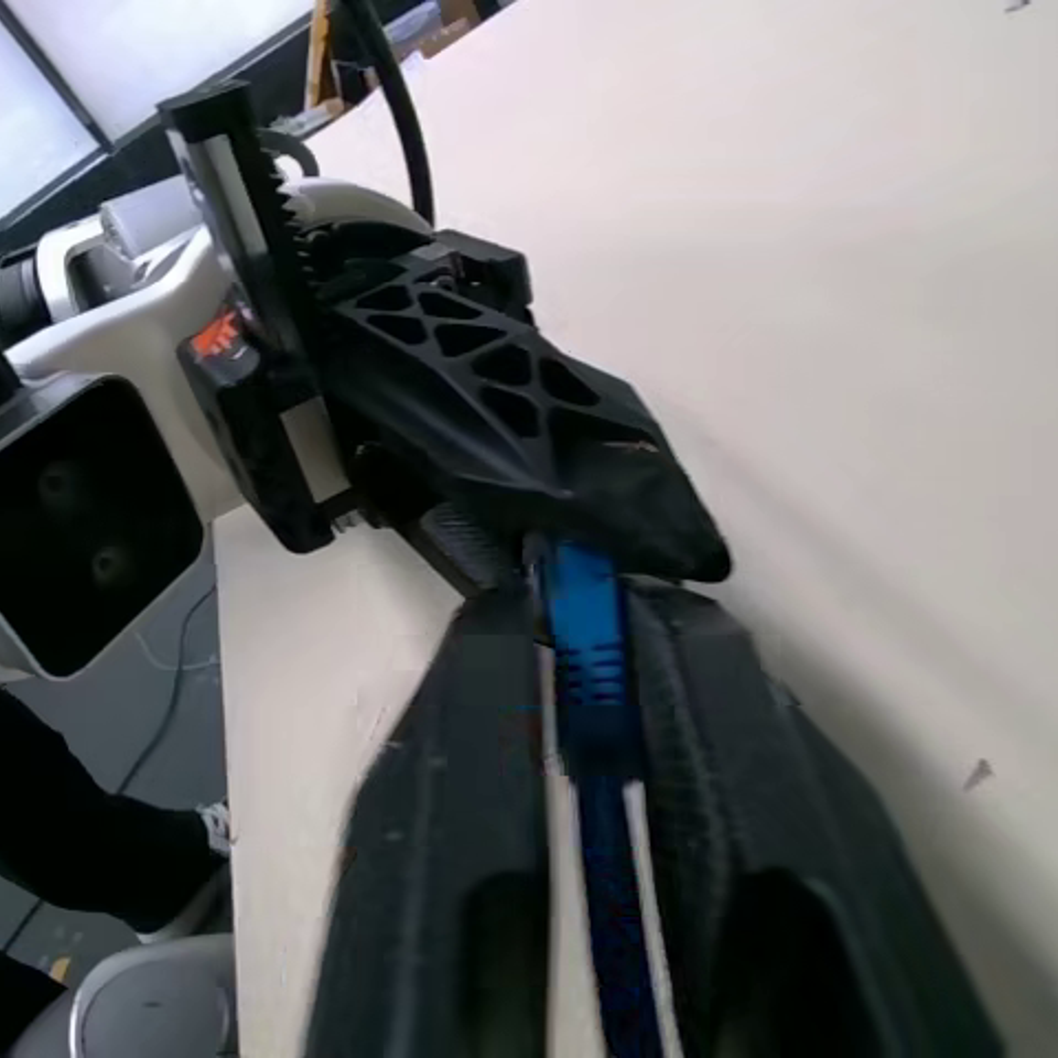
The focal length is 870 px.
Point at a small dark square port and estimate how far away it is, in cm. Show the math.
Position in the image: (73, 523)
Opposite edges: (19, 437), (144, 604)
Apparent size = √((144 - 19)² + (604 - 437)²) = 209 px
Actual size ≈ 3.7 cm
Depth = focal length · actual size / apparent size = 870 · 3.7 / 209 = 15.4 cm
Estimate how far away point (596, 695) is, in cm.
8.8
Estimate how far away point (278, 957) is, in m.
0.194
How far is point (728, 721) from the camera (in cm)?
6.8
